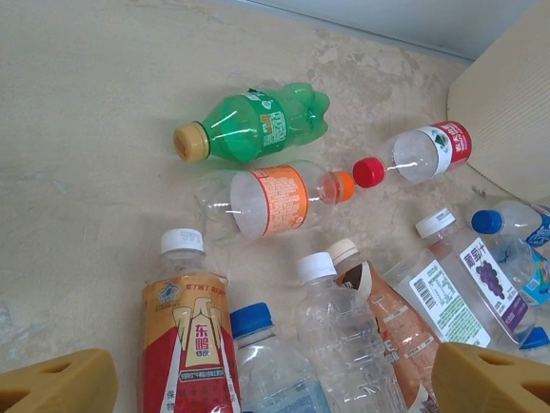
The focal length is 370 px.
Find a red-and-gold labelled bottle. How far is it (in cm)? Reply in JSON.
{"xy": [186, 357], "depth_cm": 21.5}
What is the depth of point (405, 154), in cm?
41.9
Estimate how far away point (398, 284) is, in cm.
34.2
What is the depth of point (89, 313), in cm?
25.5
